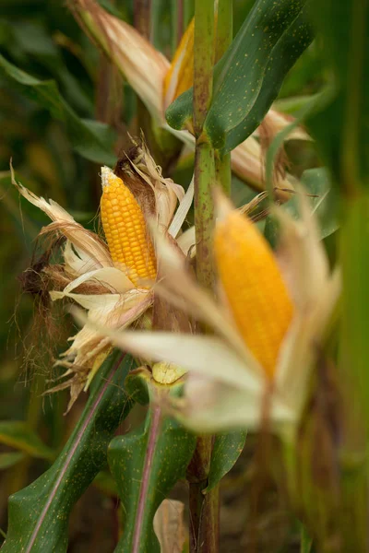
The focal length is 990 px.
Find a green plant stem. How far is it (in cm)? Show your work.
Position in the image: (205, 212)
Endpoints: (203, 142), (207, 288)
Span in pixels = sqrt((207 - 203)^2 + (288 - 142)^2) = 146 px
Physical span: about 16.1 cm
Distance = focal length * physical span / span in pixels = 990 * 16.1 / 146 = 109.2 cm
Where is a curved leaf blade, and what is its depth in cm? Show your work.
Position in the image: (224, 455)
Endpoints: (205, 492), (238, 430)
Span in pixels = sqrt((238 - 205)^2 + (492 - 430)^2) = 70 px
Physical span: about 7.7 cm
Distance = focal length * physical span / span in pixels = 990 * 7.7 / 70 = 108.9 cm
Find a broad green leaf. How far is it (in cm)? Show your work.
Position in the image: (147, 475)
Endpoints: (130, 550), (158, 408)
Span in pixels = sqrt((158 - 130)^2 + (550 - 408)^2) = 145 px
Physical span: about 15.3 cm
Distance = focal length * physical span / span in pixels = 990 * 15.3 / 145 = 104.5 cm
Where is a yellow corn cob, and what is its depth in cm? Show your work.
Position in the image: (253, 288)
Endpoints: (231, 212), (273, 374)
Span in pixels = sqrt((273 - 231)^2 + (374 - 212)^2) = 167 px
Physical span: about 14.1 cm
Distance = focal length * physical span / span in pixels = 990 * 14.1 / 167 = 83.6 cm
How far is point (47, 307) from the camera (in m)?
1.212
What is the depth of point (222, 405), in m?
0.821
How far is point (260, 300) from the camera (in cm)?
82.3
